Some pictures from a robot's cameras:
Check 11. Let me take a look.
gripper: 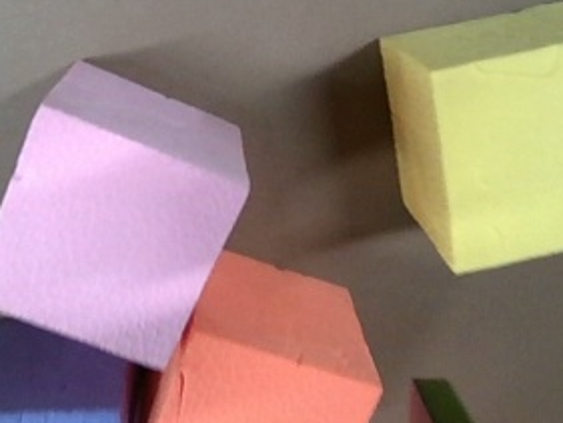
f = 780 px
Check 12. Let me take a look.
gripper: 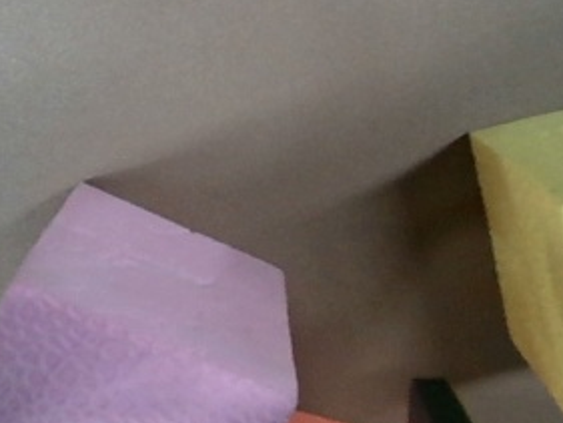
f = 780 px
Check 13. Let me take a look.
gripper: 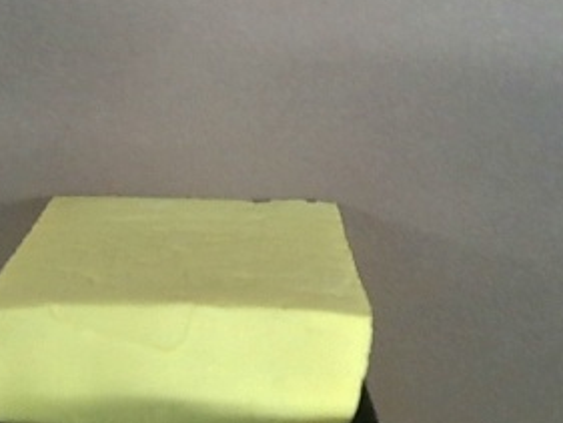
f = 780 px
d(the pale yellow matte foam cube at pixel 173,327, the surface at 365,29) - 7.8 cm.
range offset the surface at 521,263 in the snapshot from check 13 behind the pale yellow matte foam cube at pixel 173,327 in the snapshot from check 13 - 6.0 cm.
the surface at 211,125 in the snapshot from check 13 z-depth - 17.0 cm.
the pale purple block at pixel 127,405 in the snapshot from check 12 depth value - 14.8 cm.
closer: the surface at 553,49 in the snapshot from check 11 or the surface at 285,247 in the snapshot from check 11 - The surface at 553,49 in the snapshot from check 11.
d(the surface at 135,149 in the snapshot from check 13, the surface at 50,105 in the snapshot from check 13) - 2.1 cm.
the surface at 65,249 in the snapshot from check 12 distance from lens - 16.1 cm.
